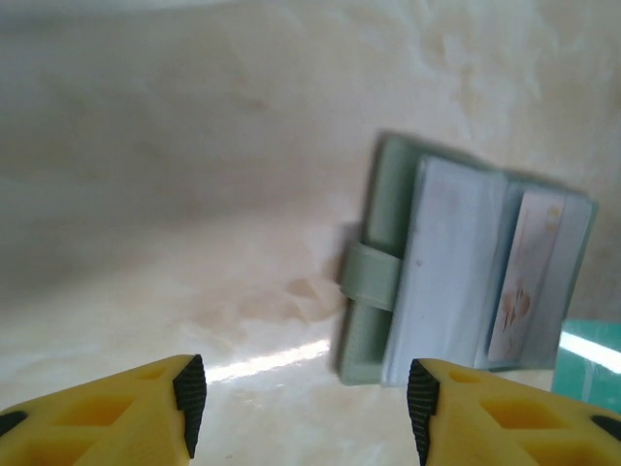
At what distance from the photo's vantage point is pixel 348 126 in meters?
0.149

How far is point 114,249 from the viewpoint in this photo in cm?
11.9

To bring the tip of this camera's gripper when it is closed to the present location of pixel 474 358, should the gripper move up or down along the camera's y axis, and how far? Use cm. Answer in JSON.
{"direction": "down", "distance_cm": 2.6}

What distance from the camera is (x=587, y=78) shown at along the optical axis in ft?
0.687

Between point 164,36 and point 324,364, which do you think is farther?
point 324,364

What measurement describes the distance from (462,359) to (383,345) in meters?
0.042

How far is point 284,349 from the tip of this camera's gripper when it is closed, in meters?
0.060

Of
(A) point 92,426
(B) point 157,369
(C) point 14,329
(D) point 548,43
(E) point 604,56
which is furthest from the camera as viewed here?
(E) point 604,56

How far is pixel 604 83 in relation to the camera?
21.7 centimetres

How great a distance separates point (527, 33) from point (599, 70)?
0.213 feet

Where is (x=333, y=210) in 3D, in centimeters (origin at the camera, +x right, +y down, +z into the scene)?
(1.2, -1.0, 15.2)

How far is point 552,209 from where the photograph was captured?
19.3 cm

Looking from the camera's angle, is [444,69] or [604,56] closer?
[444,69]

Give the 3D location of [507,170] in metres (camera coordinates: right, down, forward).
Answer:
(0.104, -0.034, 0.193)

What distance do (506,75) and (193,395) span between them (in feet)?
0.632

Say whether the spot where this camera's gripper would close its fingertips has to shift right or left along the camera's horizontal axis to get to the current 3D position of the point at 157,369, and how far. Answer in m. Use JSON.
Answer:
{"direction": "left", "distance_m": 0.032}

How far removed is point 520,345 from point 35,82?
23.4 centimetres

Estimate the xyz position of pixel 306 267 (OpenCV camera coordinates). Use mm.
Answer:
(1, 12, 150)

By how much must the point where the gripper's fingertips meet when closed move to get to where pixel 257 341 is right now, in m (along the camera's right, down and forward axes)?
(-0.019, 0.006, 0.052)

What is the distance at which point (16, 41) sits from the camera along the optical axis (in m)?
0.100

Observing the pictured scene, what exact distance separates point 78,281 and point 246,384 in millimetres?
71

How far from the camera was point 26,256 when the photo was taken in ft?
0.358

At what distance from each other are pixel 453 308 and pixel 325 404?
0.234 ft

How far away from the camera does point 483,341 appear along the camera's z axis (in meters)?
0.186

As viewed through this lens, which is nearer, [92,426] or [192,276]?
[92,426]

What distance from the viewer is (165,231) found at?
12.5cm

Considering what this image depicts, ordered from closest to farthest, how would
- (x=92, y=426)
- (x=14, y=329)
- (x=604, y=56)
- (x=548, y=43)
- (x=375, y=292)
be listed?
1. (x=92, y=426)
2. (x=14, y=329)
3. (x=375, y=292)
4. (x=548, y=43)
5. (x=604, y=56)
